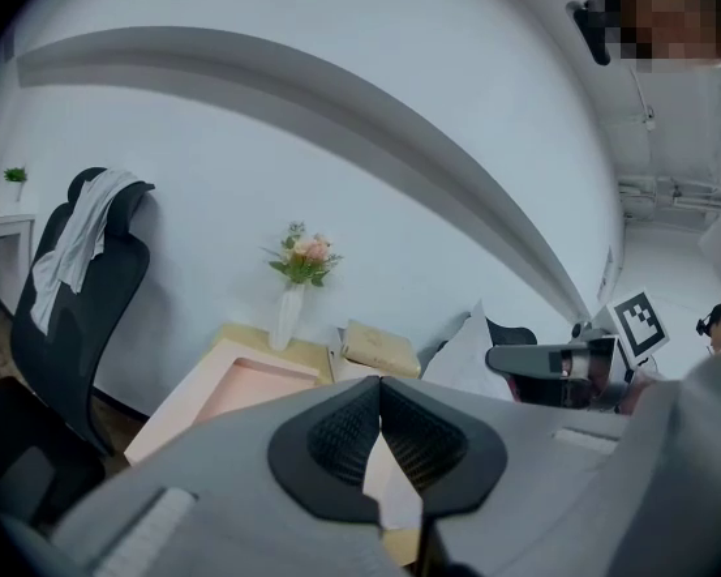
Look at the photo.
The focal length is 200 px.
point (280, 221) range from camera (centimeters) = 56.3
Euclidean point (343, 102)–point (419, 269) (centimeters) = 62.7
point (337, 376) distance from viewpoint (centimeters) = 52.5
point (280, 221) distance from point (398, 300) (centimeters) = 49.1
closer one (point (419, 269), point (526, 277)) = point (419, 269)
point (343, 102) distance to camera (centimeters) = 46.7
